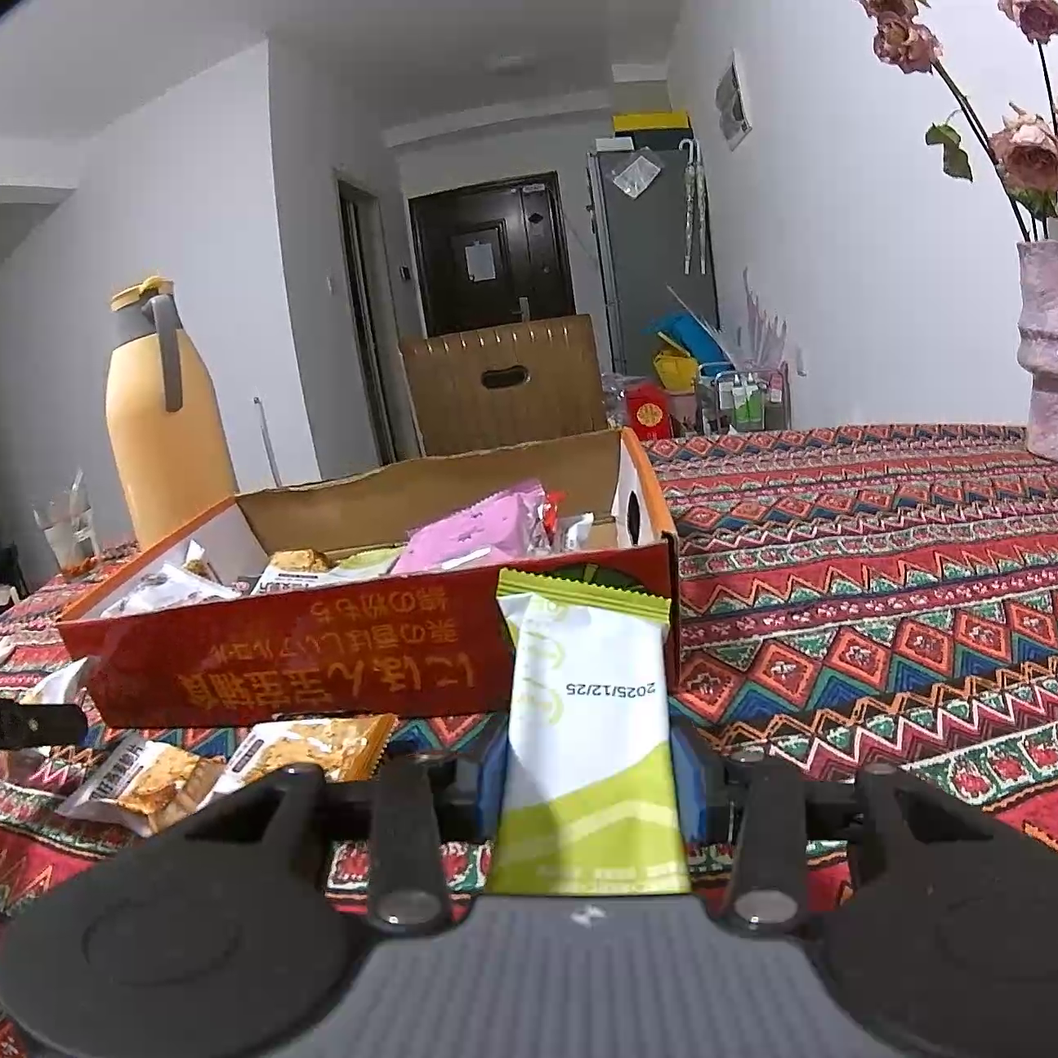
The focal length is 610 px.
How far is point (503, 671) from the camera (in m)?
0.241
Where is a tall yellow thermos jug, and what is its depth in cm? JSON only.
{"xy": [163, 414], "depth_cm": 49.3}
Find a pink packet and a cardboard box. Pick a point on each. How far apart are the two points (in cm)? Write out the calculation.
Pink packet: at (490, 532), depth ≈ 25.7 cm
Cardboard box: at (508, 385), depth ≈ 114.8 cm
Offset across the image ≈ 39.1 cm
Depth offset = 114.8 - 25.7 = 89.1 cm
Distance = sqrt(offset across the image^2 + depth offset^2) = sqrt(39.1^2 + 89.1^2) = 97.3 cm
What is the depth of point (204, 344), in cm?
232.5
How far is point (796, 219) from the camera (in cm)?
148.1
